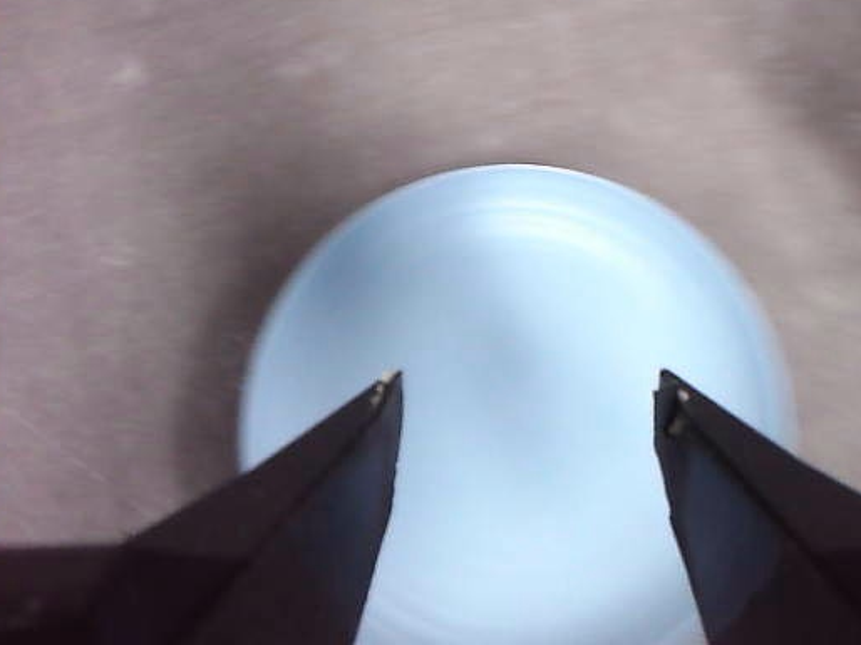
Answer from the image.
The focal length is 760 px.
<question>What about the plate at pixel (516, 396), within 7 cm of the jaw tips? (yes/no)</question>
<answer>No.</answer>
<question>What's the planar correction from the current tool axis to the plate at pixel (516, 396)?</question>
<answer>0.5 cm left / 8.8 cm down.</answer>
